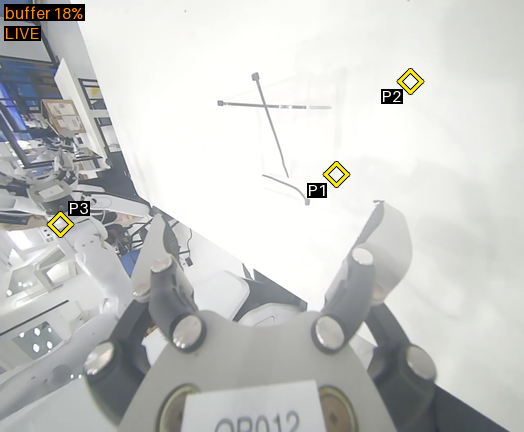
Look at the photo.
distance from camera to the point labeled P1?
16.8cm
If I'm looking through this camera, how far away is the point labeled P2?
11.6cm
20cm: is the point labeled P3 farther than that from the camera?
yes
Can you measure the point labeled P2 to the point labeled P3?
73.4cm
